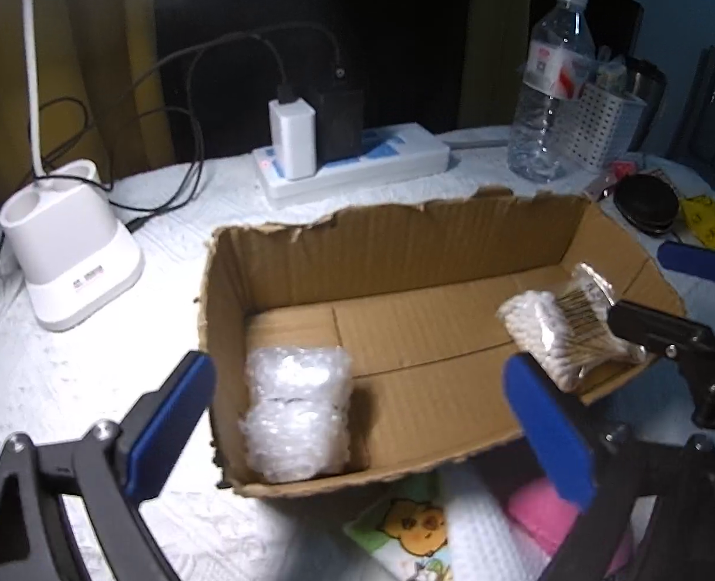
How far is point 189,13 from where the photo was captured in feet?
1.333

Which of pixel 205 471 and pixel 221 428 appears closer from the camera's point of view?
pixel 221 428

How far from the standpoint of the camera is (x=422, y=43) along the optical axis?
2.303ft

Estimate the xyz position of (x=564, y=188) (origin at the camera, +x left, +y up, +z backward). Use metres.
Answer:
(-0.240, 0.112, -0.354)

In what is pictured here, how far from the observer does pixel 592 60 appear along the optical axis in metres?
0.252

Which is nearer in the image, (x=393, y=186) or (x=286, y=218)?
(x=286, y=218)

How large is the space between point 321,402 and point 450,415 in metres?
0.078

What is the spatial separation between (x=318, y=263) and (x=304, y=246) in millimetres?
15

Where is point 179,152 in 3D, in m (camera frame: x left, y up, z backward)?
(0.284, 0.214, -0.490)

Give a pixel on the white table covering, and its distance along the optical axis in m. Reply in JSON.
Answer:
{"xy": [83, 388], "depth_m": 0.171}

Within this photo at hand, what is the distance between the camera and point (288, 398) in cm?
15.1

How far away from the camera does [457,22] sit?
692 mm

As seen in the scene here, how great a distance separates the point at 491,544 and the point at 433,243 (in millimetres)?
172

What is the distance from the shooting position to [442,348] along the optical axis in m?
0.214

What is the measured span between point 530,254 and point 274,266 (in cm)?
18.6

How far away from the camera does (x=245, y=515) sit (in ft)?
0.475

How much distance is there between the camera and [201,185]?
312 millimetres

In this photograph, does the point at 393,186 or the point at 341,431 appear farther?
the point at 393,186
